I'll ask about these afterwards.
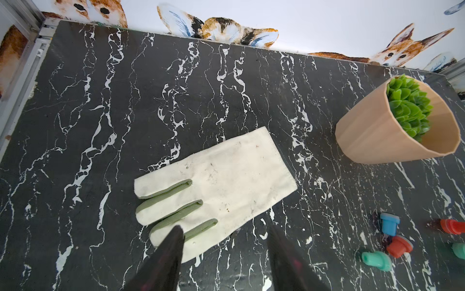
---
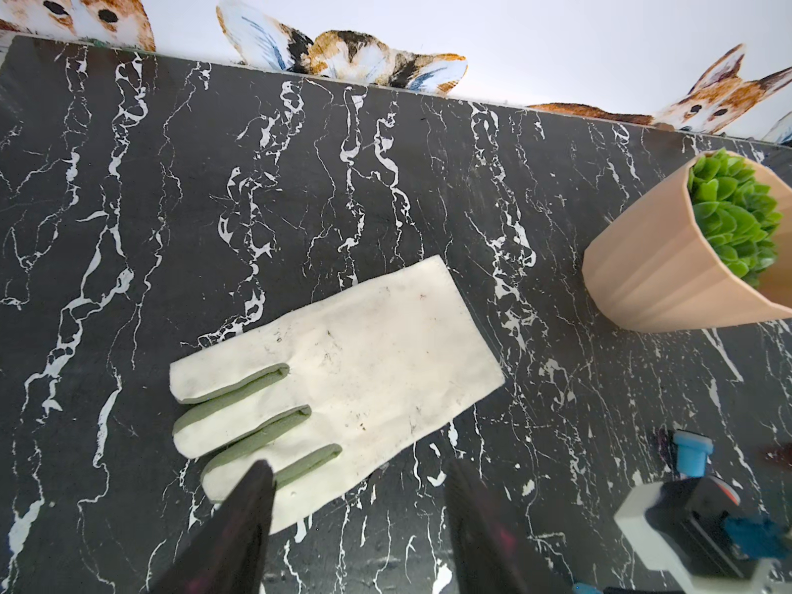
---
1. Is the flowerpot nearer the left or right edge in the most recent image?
Right
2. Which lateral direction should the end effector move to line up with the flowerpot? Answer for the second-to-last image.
Right
